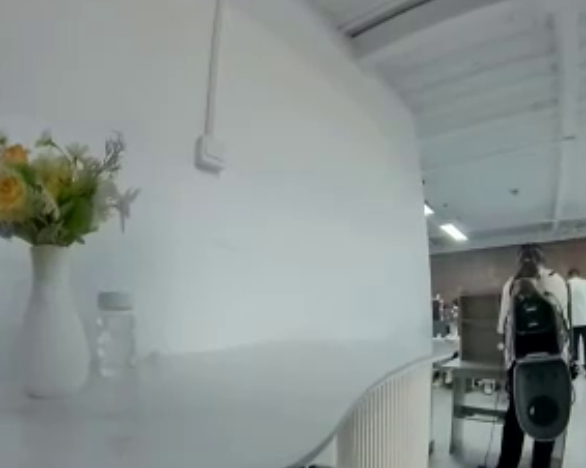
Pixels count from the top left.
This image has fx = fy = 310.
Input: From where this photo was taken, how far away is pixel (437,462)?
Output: 1769 mm.
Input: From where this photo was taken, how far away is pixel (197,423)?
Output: 260 mm.
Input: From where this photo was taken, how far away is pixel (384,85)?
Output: 2348 mm.
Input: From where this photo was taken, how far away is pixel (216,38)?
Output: 1110 mm.
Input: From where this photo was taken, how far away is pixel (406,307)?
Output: 1927 mm.
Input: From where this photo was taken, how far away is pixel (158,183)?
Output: 835 mm.
